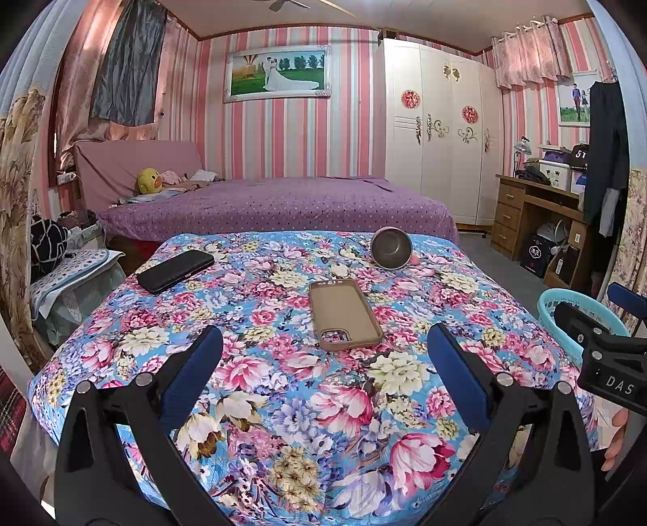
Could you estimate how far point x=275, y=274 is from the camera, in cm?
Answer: 43.7cm
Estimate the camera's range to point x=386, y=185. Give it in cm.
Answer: 190.6cm
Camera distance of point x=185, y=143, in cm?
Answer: 244.6cm
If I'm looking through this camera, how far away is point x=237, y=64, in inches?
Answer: 92.0in
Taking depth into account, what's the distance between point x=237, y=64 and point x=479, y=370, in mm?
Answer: 3563mm
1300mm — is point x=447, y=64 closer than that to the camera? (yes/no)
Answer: No
